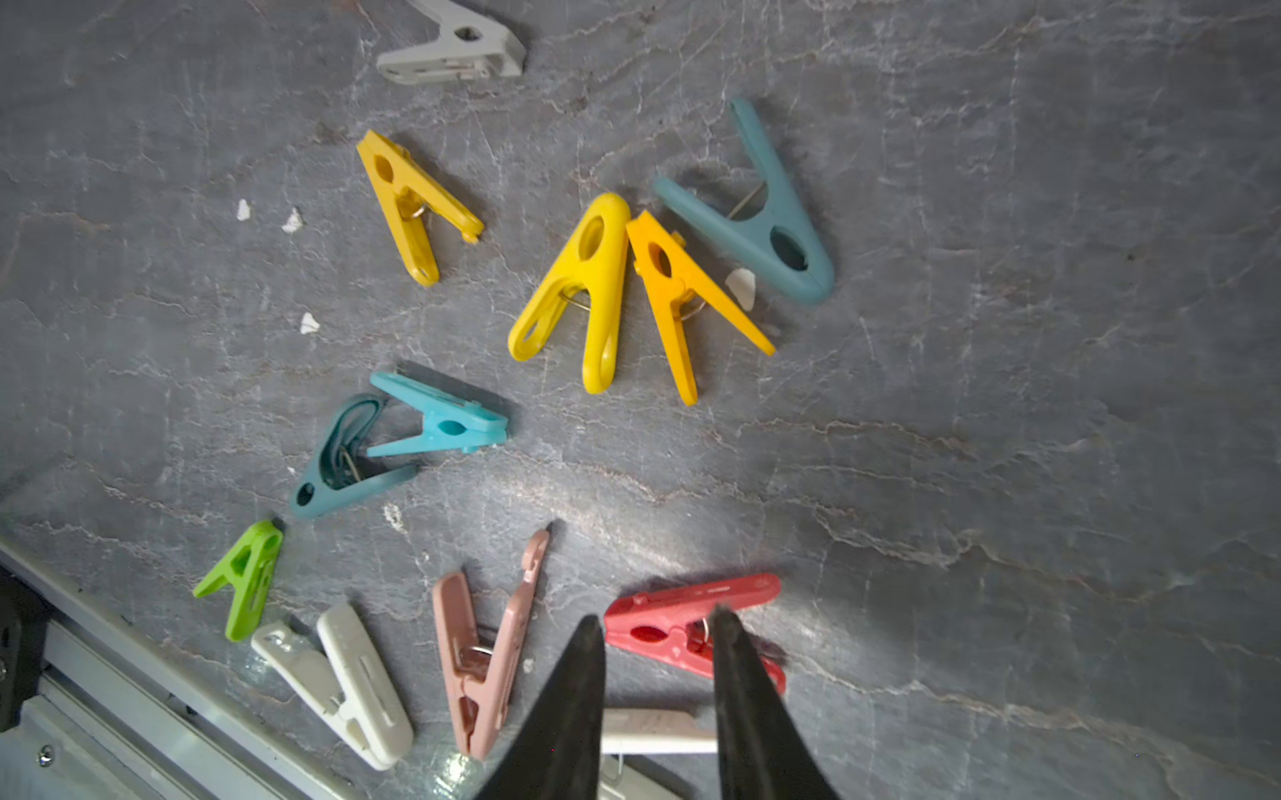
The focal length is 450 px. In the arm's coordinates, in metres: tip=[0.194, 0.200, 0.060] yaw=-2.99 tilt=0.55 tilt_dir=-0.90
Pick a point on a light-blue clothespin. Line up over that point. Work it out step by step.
Light-blue clothespin: at (776, 245)
Where the gripper would land: (698, 559)
Error right in the image ~ 0.024 m
Error up in the image ~ 0.088 m
Image right, in the arm's axes = (cos(yaw), sin(yaw)) = (cos(-2.99), sin(-2.99)) = (-0.989, -0.151)
Image up, in the arm's axes = (-sin(yaw), cos(yaw)) = (0.151, -0.989)
Move = error right * image right + error up * image up = 0.024 * (-0.989, -0.151) + 0.088 * (0.151, -0.989) = (-0.010, -0.091) m
Target = tip + move = (0.194, 0.200) + (-0.010, -0.091) = (0.184, 0.109) m
Distance to move = sqrt((-0.010)**2 + (-0.091)**2) = 0.092 m
Lined up before the move (within 0.02 m)? 0.092 >= 0.02, so no
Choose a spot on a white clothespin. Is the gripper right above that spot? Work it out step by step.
White clothespin: at (340, 685)
Where the gripper would land: (698, 559)
Error right in the image ~ -0.148 m
Error up in the image ~ -0.063 m
Image right, in the arm's axes = (cos(yaw), sin(yaw)) = (cos(-2.99), sin(-2.99)) = (-0.989, -0.151)
Image up, in the arm's axes = (-sin(yaw), cos(yaw)) = (0.151, -0.989)
Move = error right * image right + error up * image up = -0.148 * (-0.989, -0.151) + (-0.063) * (0.151, -0.989) = (0.137, 0.085) m
Target = tip + move = (0.194, 0.200) + (0.137, 0.085) = (0.331, 0.285) m
Distance to move = sqrt(0.137**2 + 0.085**2) = 0.161 m
Lined up (within 0.02 m)? 0.161 >= 0.02, so no
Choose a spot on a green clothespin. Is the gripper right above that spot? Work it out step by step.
Green clothespin: at (247, 568)
Where the gripper would land: (698, 559)
Error right in the image ~ -0.190 m
Error up in the image ~ -0.021 m
Image right, in the arm's axes = (cos(yaw), sin(yaw)) = (cos(-2.99), sin(-2.99)) = (-0.989, -0.151)
Image up, in the arm's axes = (-sin(yaw), cos(yaw)) = (0.151, -0.989)
Move = error right * image right + error up * image up = -0.190 * (-0.989, -0.151) + (-0.021) * (0.151, -0.989) = (0.185, 0.049) m
Target = tip + move = (0.194, 0.200) + (0.185, 0.049) = (0.379, 0.249) m
Distance to move = sqrt(0.185**2 + 0.049**2) = 0.191 m
Lined up (within 0.02 m)? 0.191 >= 0.02, so no
